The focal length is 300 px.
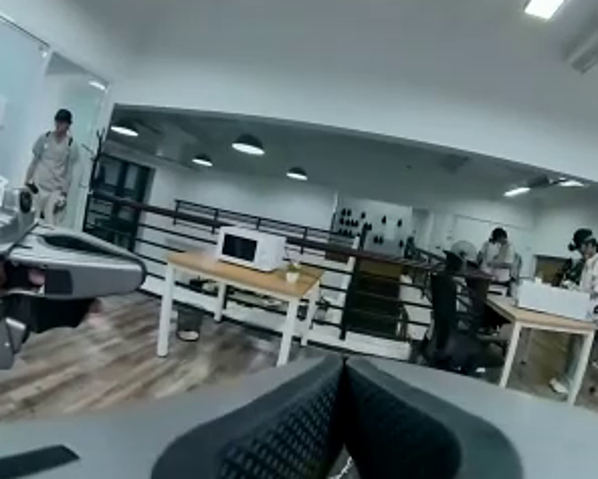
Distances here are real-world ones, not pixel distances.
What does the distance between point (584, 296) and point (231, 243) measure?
121.93 inches

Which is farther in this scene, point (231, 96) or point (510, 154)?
point (231, 96)

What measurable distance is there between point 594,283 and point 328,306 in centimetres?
270.8

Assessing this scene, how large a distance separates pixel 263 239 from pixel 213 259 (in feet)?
1.439

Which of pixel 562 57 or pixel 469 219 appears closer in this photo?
pixel 562 57

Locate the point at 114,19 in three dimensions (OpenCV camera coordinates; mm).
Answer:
(-2363, -2585, 2948)

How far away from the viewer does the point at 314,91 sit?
2963 millimetres

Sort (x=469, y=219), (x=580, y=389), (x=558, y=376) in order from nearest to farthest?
(x=580, y=389), (x=558, y=376), (x=469, y=219)

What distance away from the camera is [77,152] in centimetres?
346.8

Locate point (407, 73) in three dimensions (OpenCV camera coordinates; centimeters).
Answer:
(109.2, -172.0, 273.5)

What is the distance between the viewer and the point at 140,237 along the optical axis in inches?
157.44

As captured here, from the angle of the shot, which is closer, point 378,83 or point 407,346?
point 378,83

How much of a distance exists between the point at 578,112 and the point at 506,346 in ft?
8.846

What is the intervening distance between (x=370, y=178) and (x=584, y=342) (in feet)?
12.073

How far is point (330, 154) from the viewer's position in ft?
15.919

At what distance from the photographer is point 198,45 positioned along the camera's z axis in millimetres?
3206

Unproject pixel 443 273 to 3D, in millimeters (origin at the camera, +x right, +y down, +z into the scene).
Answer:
(1079, 277, 2131)

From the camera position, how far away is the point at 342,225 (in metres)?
4.912

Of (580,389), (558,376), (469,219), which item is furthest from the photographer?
(469,219)

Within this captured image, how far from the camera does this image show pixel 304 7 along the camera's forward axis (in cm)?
286.8

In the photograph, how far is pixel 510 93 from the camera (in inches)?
99.01

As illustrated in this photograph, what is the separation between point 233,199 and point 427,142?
3.458 m

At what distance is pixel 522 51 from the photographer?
7.896ft
